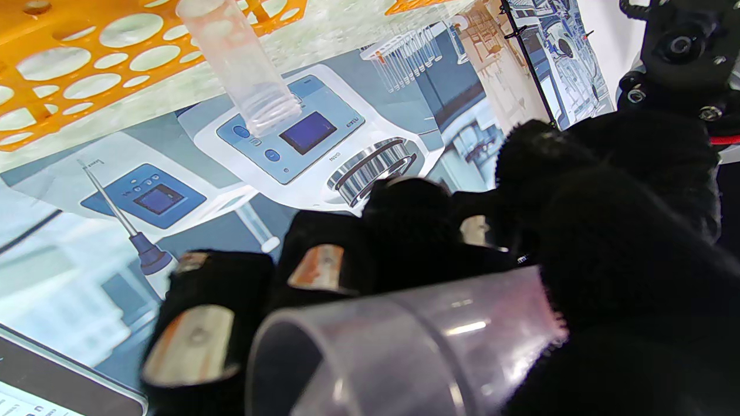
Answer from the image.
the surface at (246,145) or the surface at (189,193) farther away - The surface at (246,145).
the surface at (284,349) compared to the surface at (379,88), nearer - The surface at (284,349).
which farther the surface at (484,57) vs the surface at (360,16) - The surface at (484,57).
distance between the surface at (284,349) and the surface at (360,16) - 532mm.
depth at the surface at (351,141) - 805mm.
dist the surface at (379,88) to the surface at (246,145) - 475mm.
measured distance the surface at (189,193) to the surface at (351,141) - 400mm.
